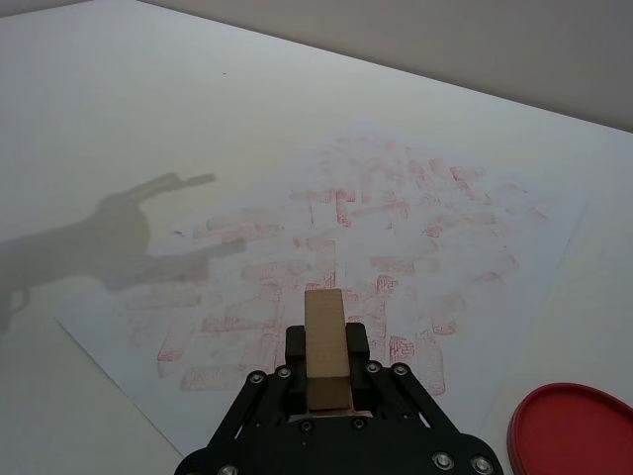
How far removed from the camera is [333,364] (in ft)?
0.503

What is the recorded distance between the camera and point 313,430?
107 mm

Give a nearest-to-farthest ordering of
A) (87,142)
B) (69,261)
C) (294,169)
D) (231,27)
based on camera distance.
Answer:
(69,261) → (294,169) → (87,142) → (231,27)

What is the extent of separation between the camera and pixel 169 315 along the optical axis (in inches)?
8.29

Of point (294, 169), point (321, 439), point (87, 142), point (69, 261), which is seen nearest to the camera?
point (321, 439)

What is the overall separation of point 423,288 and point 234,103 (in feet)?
0.912

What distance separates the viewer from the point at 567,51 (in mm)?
357

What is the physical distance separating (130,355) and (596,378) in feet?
0.760

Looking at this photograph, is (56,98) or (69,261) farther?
(56,98)

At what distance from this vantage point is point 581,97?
14.59 inches

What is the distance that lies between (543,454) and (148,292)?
0.683 ft

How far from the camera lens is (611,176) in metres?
0.307

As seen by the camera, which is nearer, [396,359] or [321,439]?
[321,439]

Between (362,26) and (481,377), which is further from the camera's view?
(362,26)

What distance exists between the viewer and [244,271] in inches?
9.19

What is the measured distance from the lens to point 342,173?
0.308 meters

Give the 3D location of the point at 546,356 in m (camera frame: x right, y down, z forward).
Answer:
(0.119, 0.061, 0.198)

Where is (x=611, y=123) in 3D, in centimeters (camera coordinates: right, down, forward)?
(28.2, -10.9, 36.7)

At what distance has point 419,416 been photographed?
0.412ft

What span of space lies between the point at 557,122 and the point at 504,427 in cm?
31.4

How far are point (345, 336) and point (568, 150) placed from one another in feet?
0.961

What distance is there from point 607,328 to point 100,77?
524 mm

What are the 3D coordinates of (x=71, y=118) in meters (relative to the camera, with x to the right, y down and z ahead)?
(-0.236, -0.116, 0.374)
